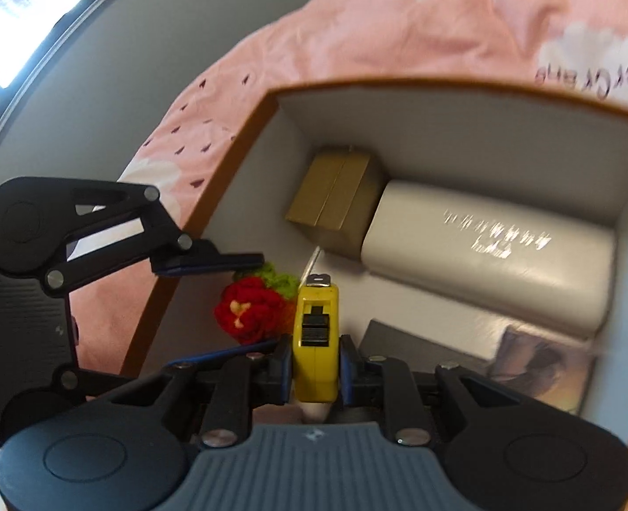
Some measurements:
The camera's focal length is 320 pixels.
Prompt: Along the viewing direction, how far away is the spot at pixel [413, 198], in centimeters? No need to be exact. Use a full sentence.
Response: Judging by eye, the spot at pixel [413, 198] is 20 centimeters from the camera.

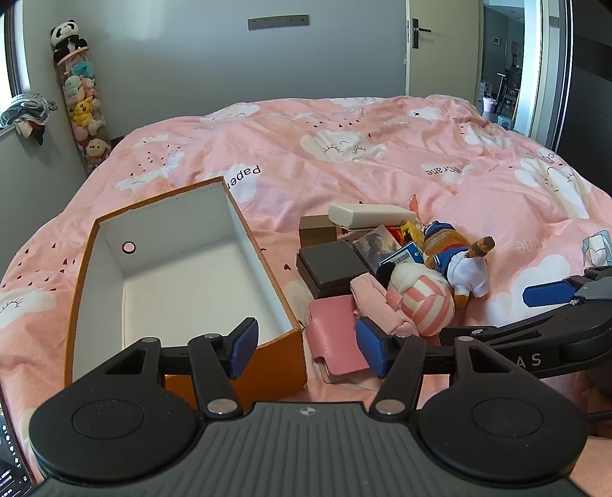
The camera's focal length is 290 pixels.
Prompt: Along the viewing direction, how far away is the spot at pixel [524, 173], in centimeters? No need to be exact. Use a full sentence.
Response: Judging by eye, the spot at pixel [524, 173] is 38 centimeters from the camera.

